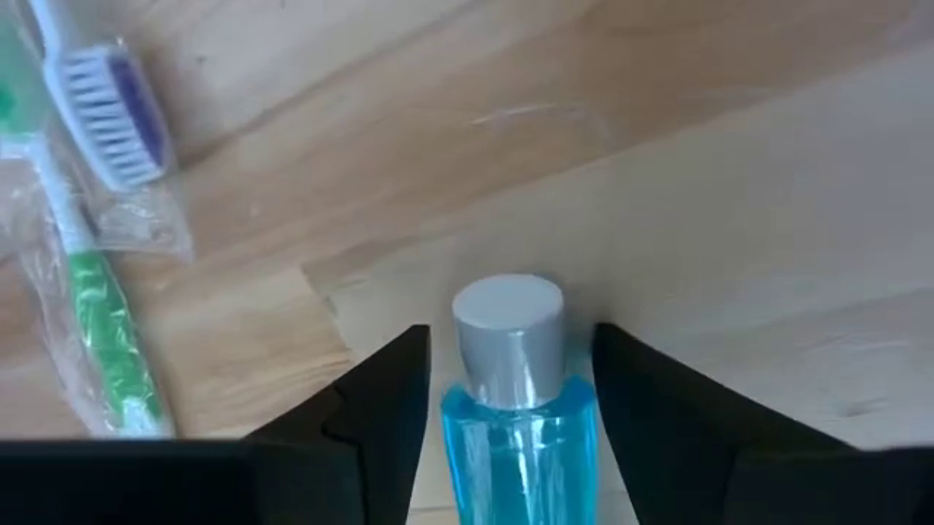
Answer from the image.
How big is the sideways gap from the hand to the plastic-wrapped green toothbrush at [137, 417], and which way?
Just about 4.6 in left.
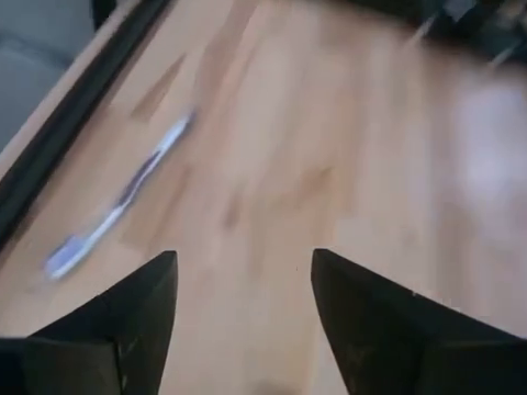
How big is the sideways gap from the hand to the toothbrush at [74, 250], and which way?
Just about 4.3 in left.
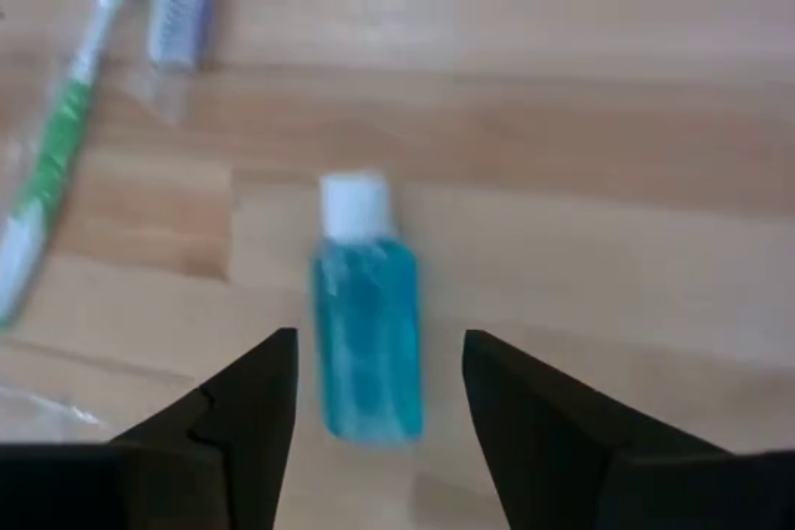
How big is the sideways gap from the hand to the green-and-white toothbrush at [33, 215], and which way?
Just about 5.3 in left.
